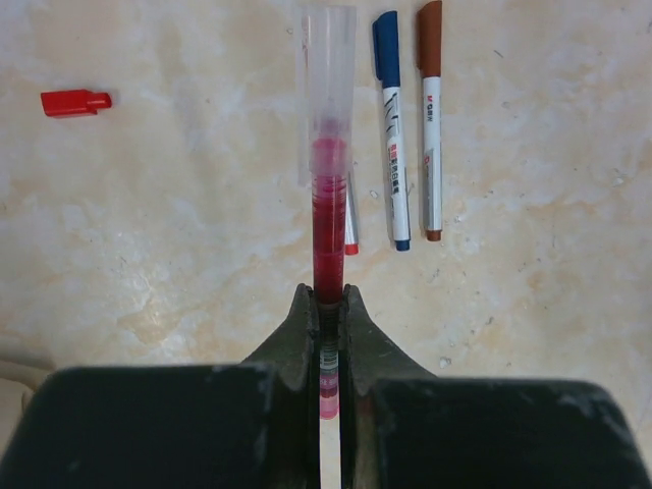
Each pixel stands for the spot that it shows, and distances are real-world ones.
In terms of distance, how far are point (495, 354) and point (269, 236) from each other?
0.179 meters

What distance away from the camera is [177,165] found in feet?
0.791

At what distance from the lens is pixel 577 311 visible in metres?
0.281

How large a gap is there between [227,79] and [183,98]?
28mm

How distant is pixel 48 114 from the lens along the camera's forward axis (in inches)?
8.65

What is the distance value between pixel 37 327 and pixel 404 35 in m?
0.294

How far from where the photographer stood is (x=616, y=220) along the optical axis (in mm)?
271

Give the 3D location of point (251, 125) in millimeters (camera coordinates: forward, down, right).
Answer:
(240, -72, -48)

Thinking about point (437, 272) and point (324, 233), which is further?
point (437, 272)

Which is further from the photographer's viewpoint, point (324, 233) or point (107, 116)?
point (107, 116)

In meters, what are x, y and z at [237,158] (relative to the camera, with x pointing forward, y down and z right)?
(0.243, -0.053, -0.057)

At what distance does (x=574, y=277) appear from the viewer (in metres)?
0.276

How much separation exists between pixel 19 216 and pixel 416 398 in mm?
286

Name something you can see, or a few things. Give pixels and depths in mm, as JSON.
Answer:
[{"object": "blue pen", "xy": [391, 132], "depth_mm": 239}, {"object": "loose red cap", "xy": [73, 102], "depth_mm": 219}, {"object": "dark-red pen", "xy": [430, 122], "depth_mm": 239}]

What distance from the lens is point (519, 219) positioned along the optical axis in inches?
10.44

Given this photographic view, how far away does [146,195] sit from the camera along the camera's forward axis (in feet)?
0.796

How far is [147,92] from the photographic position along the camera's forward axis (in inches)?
9.13

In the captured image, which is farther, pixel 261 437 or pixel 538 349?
pixel 538 349
